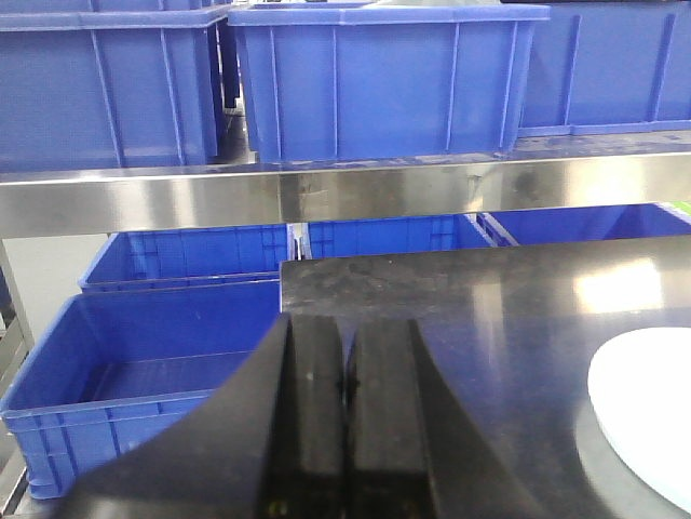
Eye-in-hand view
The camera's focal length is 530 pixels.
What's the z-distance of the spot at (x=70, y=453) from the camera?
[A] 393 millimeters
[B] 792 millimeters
B
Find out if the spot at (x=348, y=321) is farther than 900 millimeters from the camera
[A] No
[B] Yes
A
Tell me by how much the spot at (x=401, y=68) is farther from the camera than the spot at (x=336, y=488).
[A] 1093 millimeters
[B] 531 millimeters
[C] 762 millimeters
B
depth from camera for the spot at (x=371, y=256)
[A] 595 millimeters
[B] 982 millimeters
A
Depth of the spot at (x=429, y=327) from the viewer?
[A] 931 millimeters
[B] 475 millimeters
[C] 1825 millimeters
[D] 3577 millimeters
B
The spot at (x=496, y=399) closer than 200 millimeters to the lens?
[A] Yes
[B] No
B
